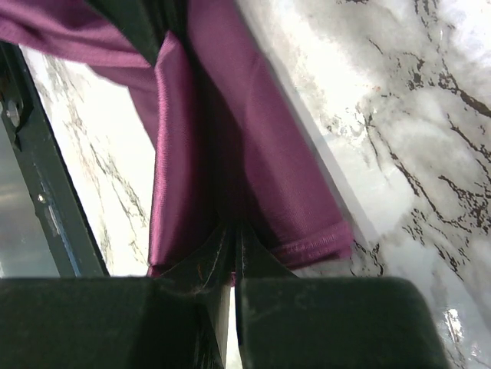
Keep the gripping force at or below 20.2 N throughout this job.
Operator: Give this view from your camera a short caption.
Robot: Gripper over folded magenta cloth
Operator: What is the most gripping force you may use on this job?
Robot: You may use at most 20.2 N of gripping force.
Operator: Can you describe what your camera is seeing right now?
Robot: A dark magenta piece of fabric lies folded on a pale, dark-veined marbled surface, with black gripper parts at the edges of the view.
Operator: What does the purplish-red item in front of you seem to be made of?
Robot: Soft woven fabric
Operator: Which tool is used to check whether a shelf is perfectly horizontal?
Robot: A spirit level
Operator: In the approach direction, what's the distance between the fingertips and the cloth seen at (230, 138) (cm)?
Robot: Around 2.5 cm
